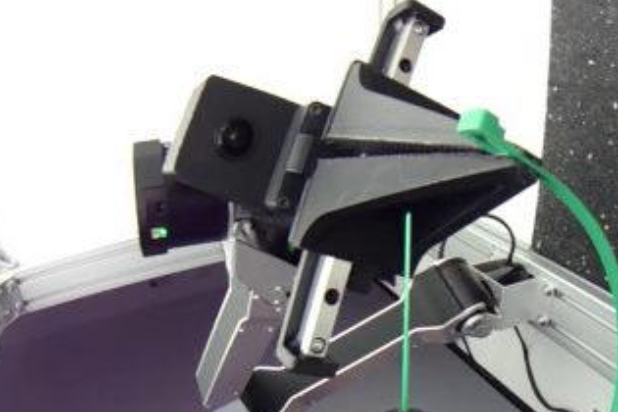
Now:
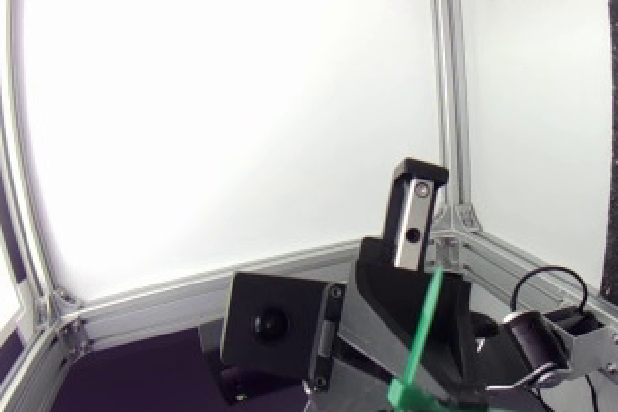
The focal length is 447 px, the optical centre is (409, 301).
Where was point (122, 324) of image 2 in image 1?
[56, 283]
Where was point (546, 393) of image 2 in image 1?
[475, 344]
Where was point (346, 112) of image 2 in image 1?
[284, 69]
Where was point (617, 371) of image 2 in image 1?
[547, 324]
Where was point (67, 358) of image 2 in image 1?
[1, 319]
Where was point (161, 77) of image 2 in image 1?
[104, 32]
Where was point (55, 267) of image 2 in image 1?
out of view
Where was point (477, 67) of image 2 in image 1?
hidden
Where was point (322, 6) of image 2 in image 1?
out of view
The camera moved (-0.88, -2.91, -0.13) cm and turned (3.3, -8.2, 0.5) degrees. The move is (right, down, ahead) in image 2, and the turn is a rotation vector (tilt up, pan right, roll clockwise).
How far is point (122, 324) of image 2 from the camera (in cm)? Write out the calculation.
Same point in image 1: (56, 283)
Lens distortion: too large to triangulate
Depth by eye ≈ 63.1 cm
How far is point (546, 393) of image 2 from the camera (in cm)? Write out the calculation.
Same point in image 1: (475, 344)
Lens distortion: too large to triangulate
Depth by eye ≈ 68.7 cm
